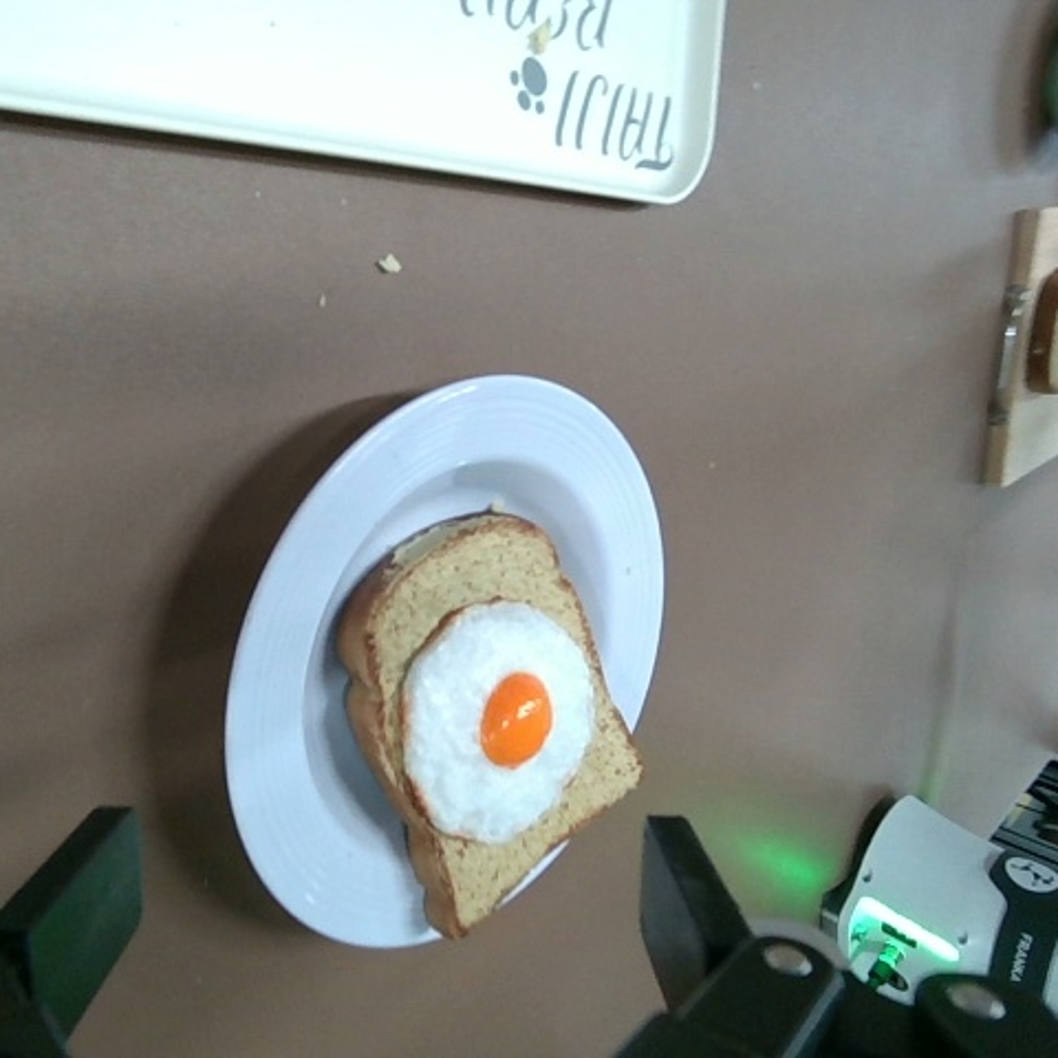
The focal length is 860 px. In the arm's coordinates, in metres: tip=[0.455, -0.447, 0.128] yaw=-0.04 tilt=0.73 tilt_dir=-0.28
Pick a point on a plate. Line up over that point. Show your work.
Plate: pixel (510, 441)
Going straight down, the gripper lands at: (126, 666)
Gap right in the picture ≈ 0.136 m
Gap up in the picture ≈ 0.058 m
Picture right, in the arm's axes = (cos(yaw), sin(yaw)) = (cos(-0.04), sin(-0.04)) = (0.999, -0.040)
Picture up, in the arm's axes = (-sin(yaw), cos(yaw)) = (0.040, 0.999)
Move = gap right × picture right + gap up × picture up = 0.136 × (0.999, -0.040) + 0.058 × (0.040, 0.999) = (0.138, 0.053) m
New position = tip + move = (0.455, -0.447) + (0.138, 0.053) = (0.593, -0.394) m
Length of the move = √(0.138² + 0.053²) = 0.148 m
Lined up before the move (within 0.02 m)? 0.148 ≥ 0.02, so no
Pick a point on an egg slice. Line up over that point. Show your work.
Egg slice: pixel (499, 684)
Going straight down, the gripper lands at: (126, 666)
Gap right in the picture ≈ 0.119 m
Gap up in the picture ≈ -0.029 m
Picture right, in the arm's axes = (cos(yaw), sin(yaw)) = (cos(-0.04), sin(-0.04)) = (0.999, -0.040)
Picture up, in the arm's axes = (-sin(yaw), cos(yaw)) = (0.040, 0.999)
Move = gap right × picture right + gap up × picture up = 0.119 × (0.999, -0.040) + (-0.029) × (0.040, 0.999) = (0.118, -0.034) m
New position = tip + move = (0.455, -0.447) + (0.118, -0.034) = (0.573, -0.481) m
Length of the move = √(0.118² + (-0.034)²) = 0.123 m
Lined up before the move (within 0.02 m)? 0.123 ≥ 0.02, so no
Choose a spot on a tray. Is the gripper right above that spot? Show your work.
Tray: pixel (587, 98)
Going straight down, the gripper lands at: (126, 666)
Gap right in the picture ≈ 0.205 m
Gap up in the picture ≈ 0.188 m
Picture right, in the arm's axes = (cos(yaw), sin(yaw)) = (cos(-0.04), sin(-0.04)) = (0.999, -0.040)
Picture up, in the arm's axes = (-sin(yaw), cos(yaw)) = (0.040, 0.999)
Move = gap right × picture right + gap up × picture up = 0.205 × (0.999, -0.040) + 0.188 × (0.040, 0.999) = (0.212, 0.180) m
New position = tip + move = (0.455, -0.447) + (0.212, 0.180) = (0.667, -0.267) m
Length of the move = √(0.212² + 0.180²) = 0.278 m
Lined up (within 0.02 m)? 0.278 ≥ 0.02, so no
